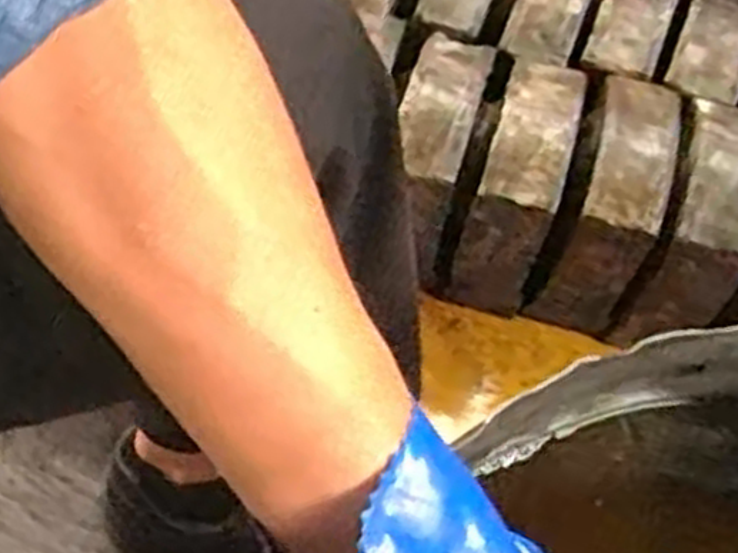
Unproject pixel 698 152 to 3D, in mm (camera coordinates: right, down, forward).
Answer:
(260, -97, 874)

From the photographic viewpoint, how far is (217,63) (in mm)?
306

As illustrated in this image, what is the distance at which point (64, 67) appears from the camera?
0.959 feet

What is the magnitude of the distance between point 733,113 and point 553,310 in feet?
0.72

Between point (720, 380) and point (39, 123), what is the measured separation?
1.201 feet

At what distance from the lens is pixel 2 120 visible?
0.30 m

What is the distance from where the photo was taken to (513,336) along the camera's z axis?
0.98m

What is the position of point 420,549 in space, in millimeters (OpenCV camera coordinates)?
(15, 84, 317)

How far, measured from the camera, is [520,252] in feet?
2.98

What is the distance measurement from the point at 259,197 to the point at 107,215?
0.150ft

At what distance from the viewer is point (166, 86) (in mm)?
294

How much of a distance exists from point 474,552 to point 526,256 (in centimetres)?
59.9

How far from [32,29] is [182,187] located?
2.35 inches

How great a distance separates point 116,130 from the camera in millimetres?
297

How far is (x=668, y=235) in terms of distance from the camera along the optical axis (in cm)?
85.0

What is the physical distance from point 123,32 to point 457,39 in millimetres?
701

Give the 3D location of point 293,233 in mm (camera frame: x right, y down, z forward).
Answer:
(-24, -13, 323)

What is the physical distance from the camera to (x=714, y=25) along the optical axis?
0.97m
